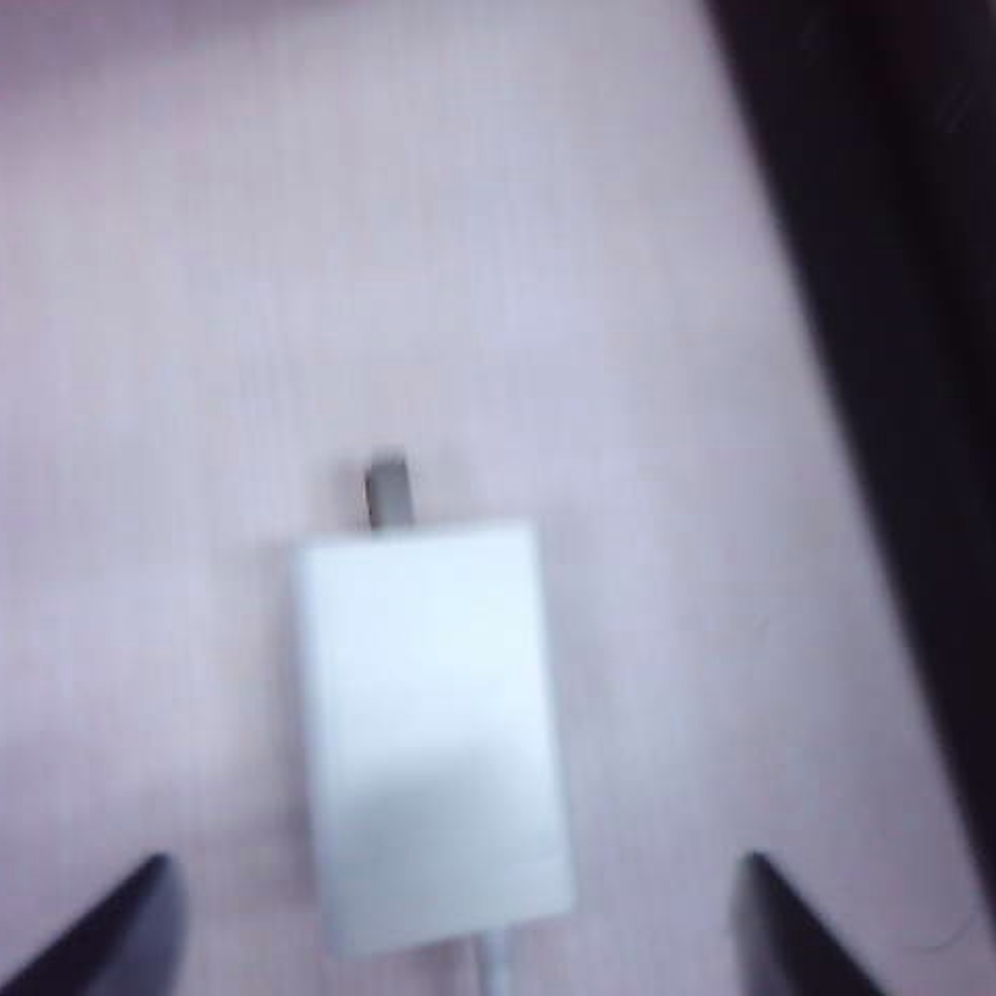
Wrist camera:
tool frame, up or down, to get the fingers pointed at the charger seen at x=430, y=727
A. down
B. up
A.

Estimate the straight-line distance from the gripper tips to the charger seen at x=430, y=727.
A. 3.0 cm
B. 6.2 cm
B.

